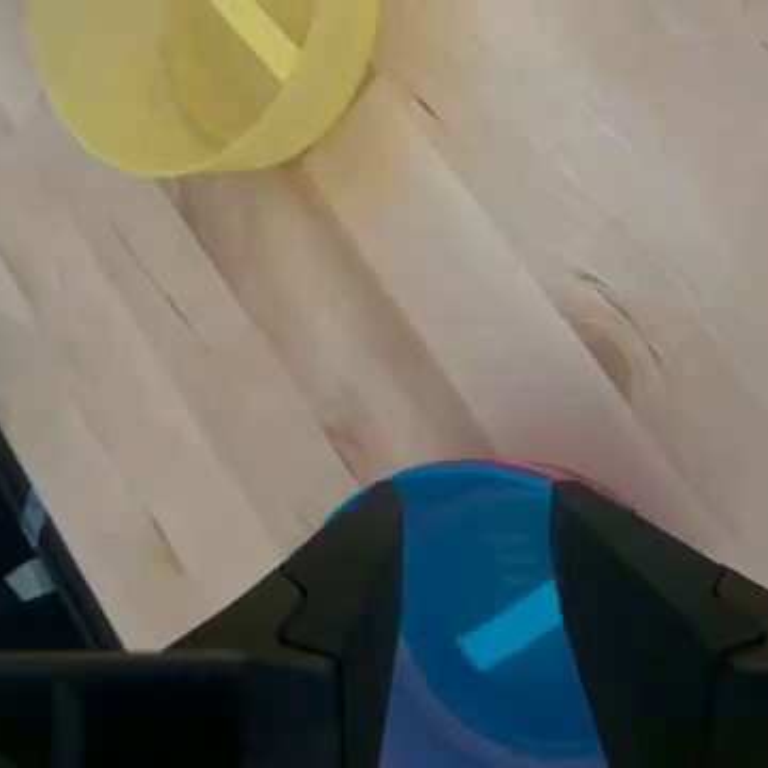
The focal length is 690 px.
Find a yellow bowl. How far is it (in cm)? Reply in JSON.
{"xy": [197, 86], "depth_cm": 25.1}
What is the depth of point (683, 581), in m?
0.072
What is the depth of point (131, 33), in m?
0.257
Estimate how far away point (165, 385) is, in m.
0.273
